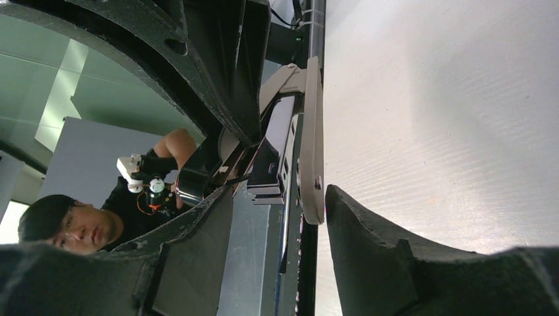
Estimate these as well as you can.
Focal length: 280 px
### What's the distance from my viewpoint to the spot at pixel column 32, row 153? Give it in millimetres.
The estimated depth of the spot at pixel column 32, row 153 from the camera is 2941 millimetres.

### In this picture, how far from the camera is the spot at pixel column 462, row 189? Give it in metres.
Relative to the camera, the spot at pixel column 462, row 189 sits at a depth of 0.182 metres.

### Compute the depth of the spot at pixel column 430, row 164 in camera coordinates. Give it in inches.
Seen from the camera, the spot at pixel column 430, row 164 lies at a depth of 8.2 inches.

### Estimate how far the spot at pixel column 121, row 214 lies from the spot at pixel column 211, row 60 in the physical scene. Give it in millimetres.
The spot at pixel column 121, row 214 lies at a distance from the spot at pixel column 211, row 60 of about 1124 millimetres.

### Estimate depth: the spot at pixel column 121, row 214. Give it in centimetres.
Seen from the camera, the spot at pixel column 121, row 214 lies at a depth of 106.4 centimetres.

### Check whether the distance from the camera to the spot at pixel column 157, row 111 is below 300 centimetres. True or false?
true

